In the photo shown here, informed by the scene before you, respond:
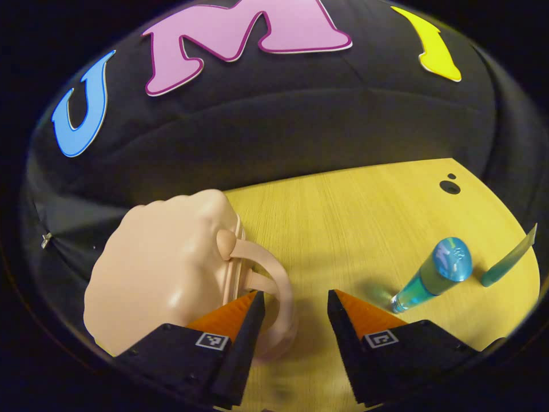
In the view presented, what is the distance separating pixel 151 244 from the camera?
170mm

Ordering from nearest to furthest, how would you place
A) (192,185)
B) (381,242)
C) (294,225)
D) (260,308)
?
1. (260,308)
2. (381,242)
3. (294,225)
4. (192,185)

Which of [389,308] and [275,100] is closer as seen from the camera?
[389,308]

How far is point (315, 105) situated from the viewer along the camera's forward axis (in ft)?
0.938

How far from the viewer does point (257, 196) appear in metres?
0.432

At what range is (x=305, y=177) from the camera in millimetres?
443

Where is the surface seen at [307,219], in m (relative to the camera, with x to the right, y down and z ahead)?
(0.061, 0.028, 0.337)

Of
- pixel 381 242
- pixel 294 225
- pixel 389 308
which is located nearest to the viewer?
pixel 389 308

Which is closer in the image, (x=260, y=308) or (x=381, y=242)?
(x=260, y=308)

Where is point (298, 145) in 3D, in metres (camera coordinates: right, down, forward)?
(0.047, -0.142, 0.363)

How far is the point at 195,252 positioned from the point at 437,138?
56.4cm

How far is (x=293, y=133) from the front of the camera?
337 mm

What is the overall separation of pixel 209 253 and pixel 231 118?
27.1cm

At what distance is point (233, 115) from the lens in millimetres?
301

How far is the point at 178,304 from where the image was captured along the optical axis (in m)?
0.119

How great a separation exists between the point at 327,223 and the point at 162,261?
0.870ft

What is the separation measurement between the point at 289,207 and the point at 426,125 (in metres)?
0.399

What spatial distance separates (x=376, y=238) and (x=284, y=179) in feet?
0.902

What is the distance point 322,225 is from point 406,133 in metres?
0.312

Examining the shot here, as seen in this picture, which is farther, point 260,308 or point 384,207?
point 384,207

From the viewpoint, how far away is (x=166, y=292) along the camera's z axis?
0.410 feet

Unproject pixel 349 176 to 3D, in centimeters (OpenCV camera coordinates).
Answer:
(17.3, -7.9, 40.1)

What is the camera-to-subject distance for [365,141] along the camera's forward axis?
13.61 inches
